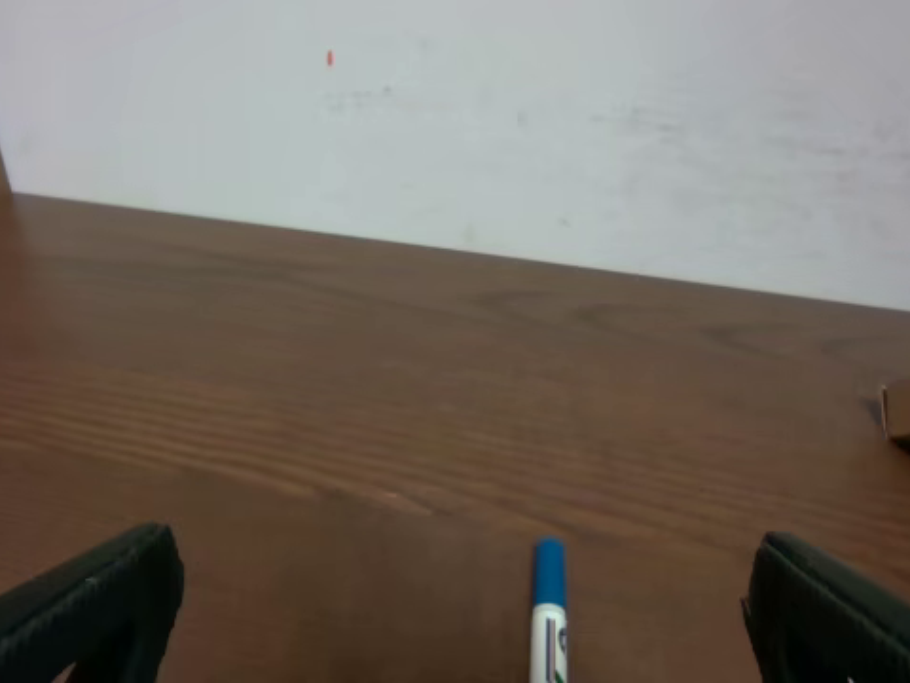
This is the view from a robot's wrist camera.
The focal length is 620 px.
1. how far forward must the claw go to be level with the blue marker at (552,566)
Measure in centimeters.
About 13.8 centimeters along the axis.
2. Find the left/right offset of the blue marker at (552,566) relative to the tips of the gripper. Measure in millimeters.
43 millimeters right, more or less.
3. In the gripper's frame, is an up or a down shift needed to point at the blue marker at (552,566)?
It's down.
